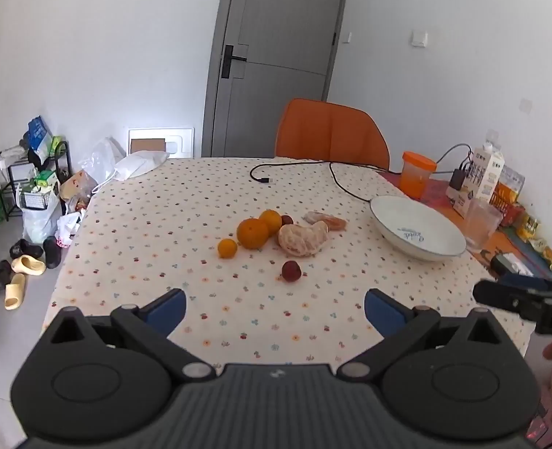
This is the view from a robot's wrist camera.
The estimated depth of pixel (90, 155) from the camera is 135.6 cm.
Behind pixel (433, 327), at a greater camera distance, sits pixel (416, 286), by 27.8 cm.
The distance from the camera to pixel (335, 212) is 50.9 cm.
Along the camera's viewing axis, pixel (252, 75) is 163.8 cm out.
Ranking pixel (285, 294) and pixel (223, 146) by depth, the farther comes out as pixel (223, 146).
From pixel (416, 286) to pixel (90, 155) it is 176.8 cm.
